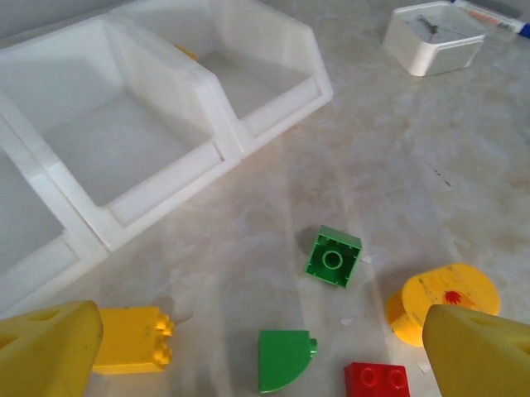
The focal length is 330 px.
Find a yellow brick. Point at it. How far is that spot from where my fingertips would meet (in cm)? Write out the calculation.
Where the fingertips would meet: pixel (262, 320), depth ~ 9.4 cm
Yellow brick: pixel (133, 337), depth ~ 18.3 cm
Forward = object depth - fingertip depth = 18.3 - 9.4 = 8.9 cm
Right of the fingertips ~ -7.2 cm
Down from the fingertips ~ 4.3 cm
Total distance = sqrt(forward**2 + right**2 + down**2) = sqrt(8.9**2 + (-7.2)**2 + 4.3**2) = 12.2 cm
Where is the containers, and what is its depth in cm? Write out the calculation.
Position in the image: (208, 141)
Opposite edges: (40, 163), (177, 67)
Size in pixels = sqrt((177 - 40)**2 + (163 - 67)**2) = 167 px
Actual size ~ 11.8 cm
Distance = focal length * actual size / size in pixels = 330 * 11.8 / 167 = 23.3 cm
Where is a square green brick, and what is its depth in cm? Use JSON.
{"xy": [333, 257], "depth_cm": 23.0}
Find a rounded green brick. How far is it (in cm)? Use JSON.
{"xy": [283, 358], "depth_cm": 18.0}
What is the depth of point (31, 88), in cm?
27.6
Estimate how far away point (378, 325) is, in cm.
22.0
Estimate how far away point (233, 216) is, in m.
0.267
